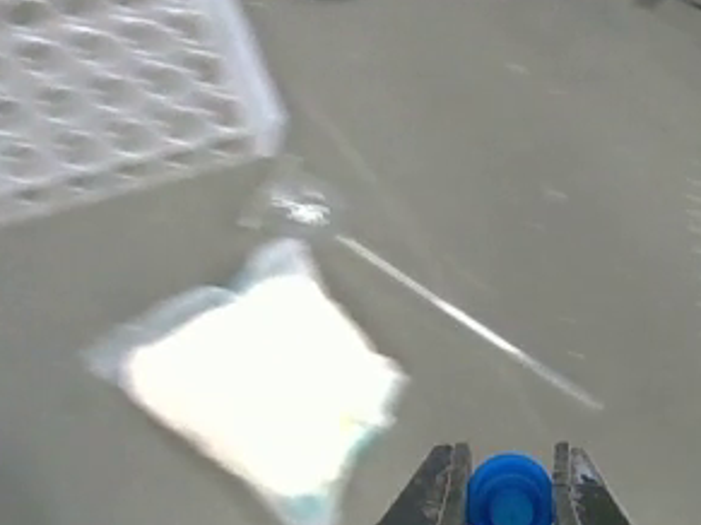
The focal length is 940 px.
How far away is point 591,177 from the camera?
448 millimetres

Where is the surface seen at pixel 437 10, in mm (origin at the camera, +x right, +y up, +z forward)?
(42, 119, 459)

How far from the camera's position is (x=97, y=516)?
35.7 cm

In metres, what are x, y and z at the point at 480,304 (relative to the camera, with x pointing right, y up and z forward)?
(0.058, -0.019, 0.415)

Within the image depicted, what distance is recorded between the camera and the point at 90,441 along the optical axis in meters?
0.365

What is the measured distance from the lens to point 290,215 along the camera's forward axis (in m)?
0.410

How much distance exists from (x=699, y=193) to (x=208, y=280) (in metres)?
0.244

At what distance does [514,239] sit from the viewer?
42.9 centimetres

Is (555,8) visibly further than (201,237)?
Yes

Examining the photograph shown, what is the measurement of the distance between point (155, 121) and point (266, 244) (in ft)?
0.209

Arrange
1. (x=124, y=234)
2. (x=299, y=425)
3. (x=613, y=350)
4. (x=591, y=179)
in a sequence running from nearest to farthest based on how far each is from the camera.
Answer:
(x=299, y=425) < (x=124, y=234) < (x=613, y=350) < (x=591, y=179)

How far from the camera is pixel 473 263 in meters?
0.421

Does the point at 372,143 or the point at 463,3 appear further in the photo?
the point at 463,3

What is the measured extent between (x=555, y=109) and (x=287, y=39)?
12.9 cm

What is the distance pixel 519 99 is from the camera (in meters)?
0.453

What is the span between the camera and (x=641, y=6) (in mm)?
489

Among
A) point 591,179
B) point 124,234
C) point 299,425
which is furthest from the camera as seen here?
point 591,179

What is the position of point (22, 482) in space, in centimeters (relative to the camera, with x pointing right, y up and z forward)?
(-11.7, -8.0, 35.6)

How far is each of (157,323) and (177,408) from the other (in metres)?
0.039

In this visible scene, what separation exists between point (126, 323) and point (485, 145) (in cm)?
17.8

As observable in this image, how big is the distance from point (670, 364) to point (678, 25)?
0.187 meters

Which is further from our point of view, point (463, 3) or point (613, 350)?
point (463, 3)

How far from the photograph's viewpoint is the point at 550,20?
1.550 feet
